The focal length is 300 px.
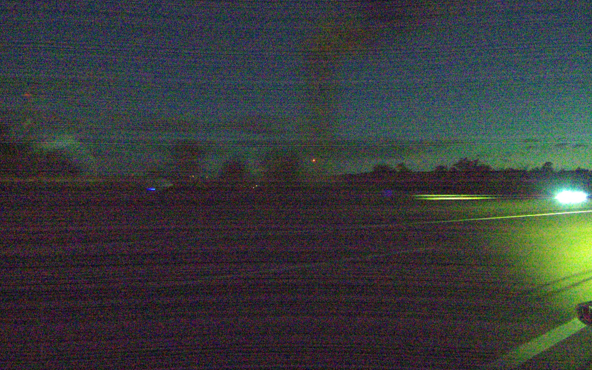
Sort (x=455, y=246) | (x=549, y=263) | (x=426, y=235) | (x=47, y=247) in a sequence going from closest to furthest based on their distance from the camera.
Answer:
(x=549, y=263), (x=47, y=247), (x=455, y=246), (x=426, y=235)

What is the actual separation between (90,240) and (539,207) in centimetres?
2691

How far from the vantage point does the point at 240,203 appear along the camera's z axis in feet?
34.1

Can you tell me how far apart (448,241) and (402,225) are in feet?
10.8

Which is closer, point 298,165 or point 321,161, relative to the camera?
point 321,161

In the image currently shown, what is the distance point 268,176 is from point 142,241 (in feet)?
98.6

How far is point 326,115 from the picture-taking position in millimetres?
13196

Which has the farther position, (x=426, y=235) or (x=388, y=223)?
(x=388, y=223)

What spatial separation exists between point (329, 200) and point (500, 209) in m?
13.3

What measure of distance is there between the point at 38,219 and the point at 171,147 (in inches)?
1077

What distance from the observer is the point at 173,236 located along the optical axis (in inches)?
339

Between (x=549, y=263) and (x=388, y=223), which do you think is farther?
(x=388, y=223)

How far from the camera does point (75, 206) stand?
8.03 meters

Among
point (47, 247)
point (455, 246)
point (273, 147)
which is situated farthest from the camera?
point (273, 147)

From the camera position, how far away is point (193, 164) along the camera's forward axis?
112 feet

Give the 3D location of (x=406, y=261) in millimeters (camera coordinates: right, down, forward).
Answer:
(2270, 1516, 6213)

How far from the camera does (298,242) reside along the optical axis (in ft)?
26.6

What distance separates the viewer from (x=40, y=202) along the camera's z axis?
25.8 feet

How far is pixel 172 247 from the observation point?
280 inches

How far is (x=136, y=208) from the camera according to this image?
8683 millimetres

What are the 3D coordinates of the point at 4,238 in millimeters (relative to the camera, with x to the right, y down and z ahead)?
(-6829, 1199, 7162)

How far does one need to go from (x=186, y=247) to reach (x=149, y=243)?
1.08m

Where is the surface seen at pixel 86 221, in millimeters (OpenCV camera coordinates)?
(-5527, 919, 8055)
